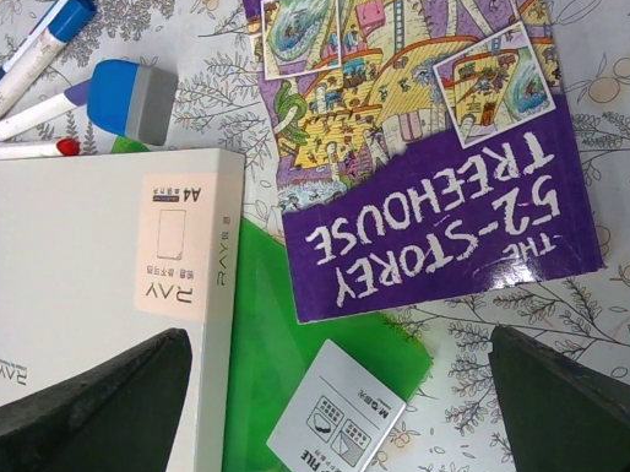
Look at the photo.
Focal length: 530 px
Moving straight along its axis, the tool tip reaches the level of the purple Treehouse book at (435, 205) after 0.09 m.
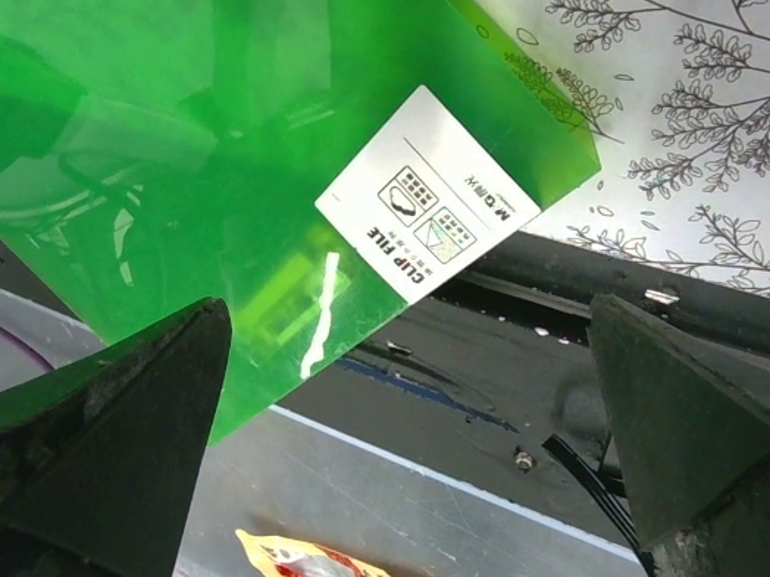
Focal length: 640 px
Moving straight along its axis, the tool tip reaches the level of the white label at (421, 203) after 0.06 m.
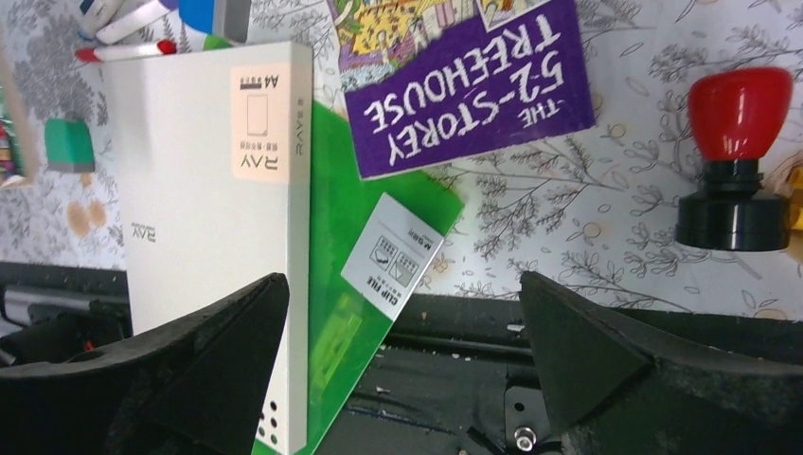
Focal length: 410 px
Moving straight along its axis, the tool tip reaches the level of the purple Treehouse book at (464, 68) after 0.12 m.
